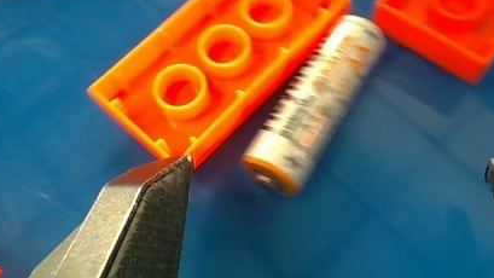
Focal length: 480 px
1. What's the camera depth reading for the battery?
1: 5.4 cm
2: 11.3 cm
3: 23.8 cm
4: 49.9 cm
2: 11.3 cm
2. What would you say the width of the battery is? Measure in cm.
1.6 cm.
